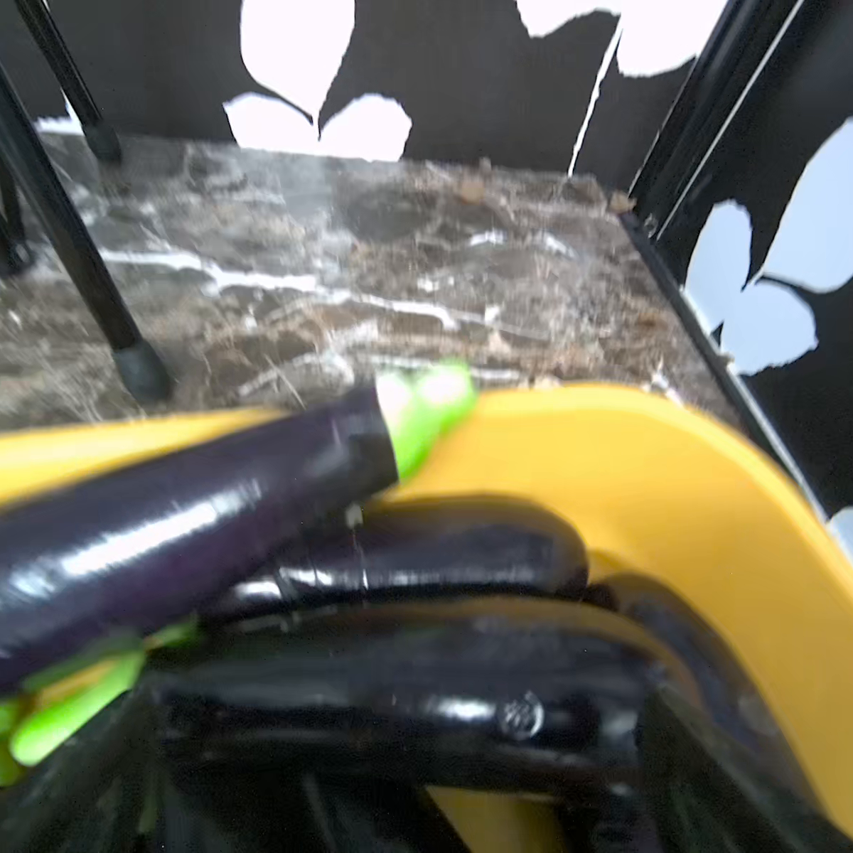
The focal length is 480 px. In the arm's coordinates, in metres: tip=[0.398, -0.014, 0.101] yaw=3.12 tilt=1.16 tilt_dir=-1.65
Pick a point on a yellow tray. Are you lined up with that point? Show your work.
Yellow tray: pixel (680, 507)
Going straight down, the gripper lands at: (380, 728)
Error right in the picture ≈ 0.104 m
Error up in the picture ≈ 0.067 m
Picture right, in the arm's axes = (cos(yaw), sin(yaw)) = (cos(3.12), sin(3.12)) = (-1.000, 0.022)
Picture up, in the arm's axes = (-sin(yaw), cos(yaw)) = (-0.022, -1.000)
Move = error right × picture right + error up × picture up = 0.104 × (-1.000, 0.022) + 0.067 × (-0.022, -1.000) = (-0.105, -0.065) m
Goal = tip + move = (0.398, -0.014) + (-0.105, -0.065) = (0.293, -0.079) m
Distance to move = √((-0.105)² + (-0.065)²) = 0.123 m
Lined up (within 0.02 m)? 0.123 ≥ 0.02, so no
